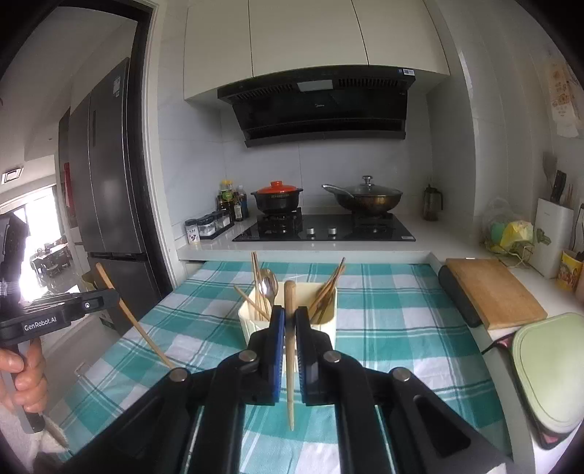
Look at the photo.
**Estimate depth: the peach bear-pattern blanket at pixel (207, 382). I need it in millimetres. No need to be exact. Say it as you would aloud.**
Not in frame

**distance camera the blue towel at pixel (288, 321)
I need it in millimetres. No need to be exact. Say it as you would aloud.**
Not in this picture

**Locate the fridge with one point.**
(106, 190)

